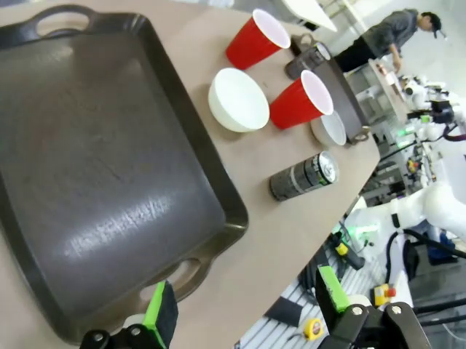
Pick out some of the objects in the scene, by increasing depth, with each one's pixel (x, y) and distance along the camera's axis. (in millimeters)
1. dark brown tray: [112, 179], 283 mm
2. black beverage can: [321, 170], 372 mm
3. white bowl: [236, 100], 398 mm
4. red plastic cup: [262, 35], 426 mm
5. red plastic cup: [306, 99], 444 mm
6. black beverage can: [311, 58], 592 mm
7. white bowl: [329, 130], 601 mm
8. dark brown tray: [346, 105], 875 mm

